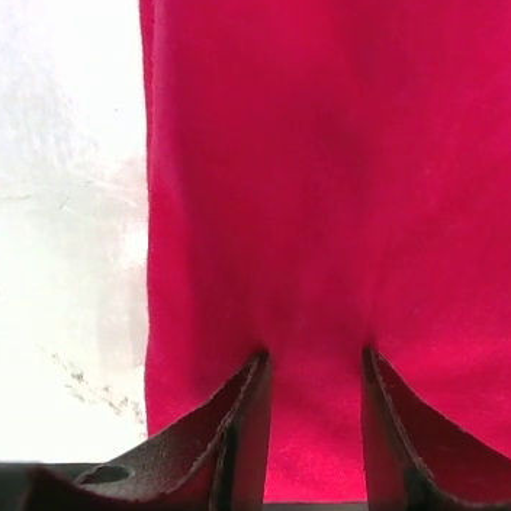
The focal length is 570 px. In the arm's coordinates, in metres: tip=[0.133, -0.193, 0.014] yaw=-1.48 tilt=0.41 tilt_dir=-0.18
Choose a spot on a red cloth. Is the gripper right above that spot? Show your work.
Red cloth: pixel (487, 163)
Spot straight below the gripper: (311, 361)
Error right in the picture ~ 0.041 m
Error up in the picture ~ 0.053 m
Picture right, in the arm's axes = (cos(yaw), sin(yaw)) = (cos(-1.48), sin(-1.48)) = (0.091, -0.996)
Picture up, in the arm's axes = (-sin(yaw), cos(yaw)) = (0.996, 0.091)
Move = error right * picture right + error up * picture up = 0.041 * (0.091, -0.996) + 0.053 * (0.996, 0.091) = (0.057, -0.036) m
New position = tip + move = (0.133, -0.193) + (0.057, -0.036) = (0.190, -0.229) m
Length of the move = sqrt(0.057**2 + (-0.036)**2) = 0.067 m
Lined up (within 0.02 m)? 0.067 >= 0.02, so no
